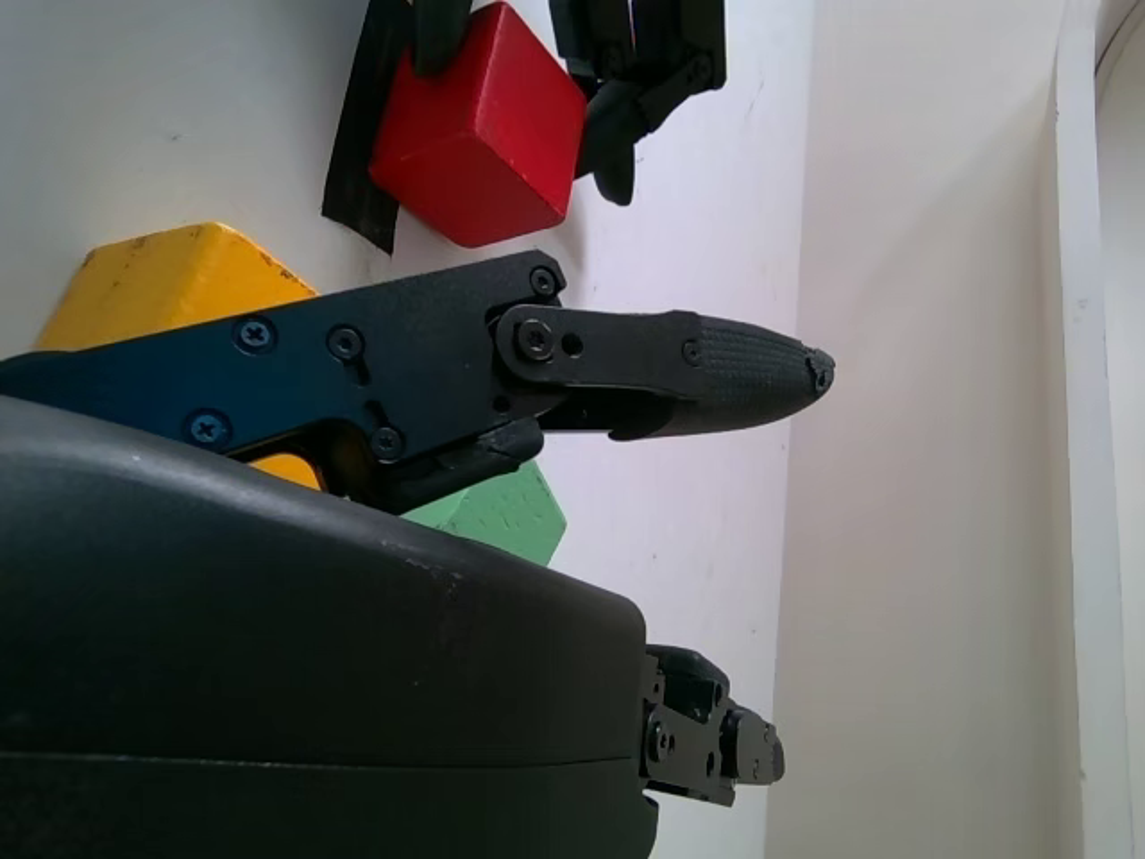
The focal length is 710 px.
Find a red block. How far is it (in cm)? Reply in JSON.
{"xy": [478, 142], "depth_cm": 19.3}
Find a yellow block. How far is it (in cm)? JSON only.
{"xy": [188, 276], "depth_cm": 11.9}
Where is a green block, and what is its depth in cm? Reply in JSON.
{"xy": [510, 510], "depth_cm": 19.9}
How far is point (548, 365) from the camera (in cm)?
9.2
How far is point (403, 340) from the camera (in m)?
0.084
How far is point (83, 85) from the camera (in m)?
0.146
